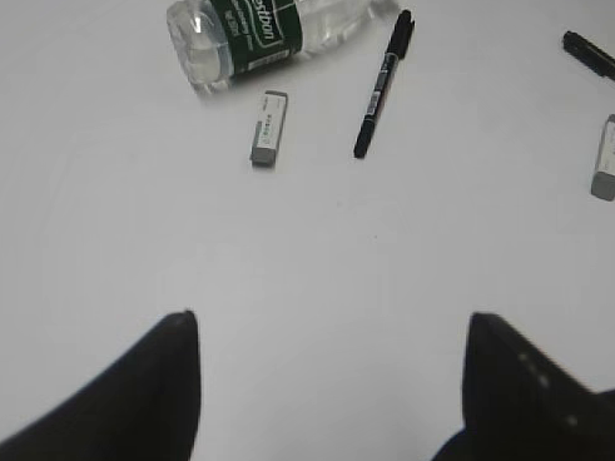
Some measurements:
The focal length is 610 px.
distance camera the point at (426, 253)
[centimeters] 38.1 centimeters
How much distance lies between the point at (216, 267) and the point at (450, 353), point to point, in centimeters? 14.5 centimeters
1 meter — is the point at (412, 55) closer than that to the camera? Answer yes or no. Yes
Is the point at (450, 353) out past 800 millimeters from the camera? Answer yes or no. No
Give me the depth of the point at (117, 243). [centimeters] 37.9 centimeters
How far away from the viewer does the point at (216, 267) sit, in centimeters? 37.3 centimeters
